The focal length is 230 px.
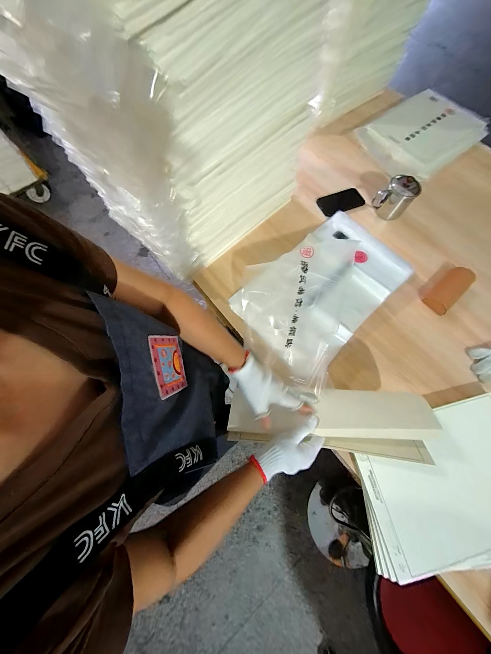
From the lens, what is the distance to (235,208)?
566 millimetres

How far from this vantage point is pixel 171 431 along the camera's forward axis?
0.910 feet

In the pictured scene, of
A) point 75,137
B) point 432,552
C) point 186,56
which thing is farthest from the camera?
point 432,552

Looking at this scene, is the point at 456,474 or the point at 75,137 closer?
the point at 75,137

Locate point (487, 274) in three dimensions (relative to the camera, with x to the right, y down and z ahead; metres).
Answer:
(0.703, -0.153, 0.663)

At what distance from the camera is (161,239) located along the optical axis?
480 mm

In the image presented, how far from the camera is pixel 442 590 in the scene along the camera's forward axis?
0.700m

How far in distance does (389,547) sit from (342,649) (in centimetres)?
103.0

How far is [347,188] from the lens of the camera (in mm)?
769

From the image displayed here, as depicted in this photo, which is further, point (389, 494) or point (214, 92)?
point (389, 494)

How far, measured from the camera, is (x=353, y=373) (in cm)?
56.4

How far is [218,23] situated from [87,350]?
1.261ft

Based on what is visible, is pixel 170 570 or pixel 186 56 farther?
pixel 170 570

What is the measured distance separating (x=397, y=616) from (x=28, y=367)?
1.094m

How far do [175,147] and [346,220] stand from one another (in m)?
0.579

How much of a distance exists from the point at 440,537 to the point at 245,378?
0.494m

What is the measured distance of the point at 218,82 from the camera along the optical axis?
0.985 feet

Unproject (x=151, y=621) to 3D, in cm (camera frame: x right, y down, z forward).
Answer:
(-43.2, 134.6, 104.3)

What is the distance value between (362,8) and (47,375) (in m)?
1.091

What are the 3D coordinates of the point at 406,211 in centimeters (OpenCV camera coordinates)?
(51.5, -36.9, 73.1)

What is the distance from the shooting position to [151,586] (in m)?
0.280

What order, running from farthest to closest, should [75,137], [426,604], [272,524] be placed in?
[272,524] → [426,604] → [75,137]

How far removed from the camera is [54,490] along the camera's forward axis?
16.2 cm
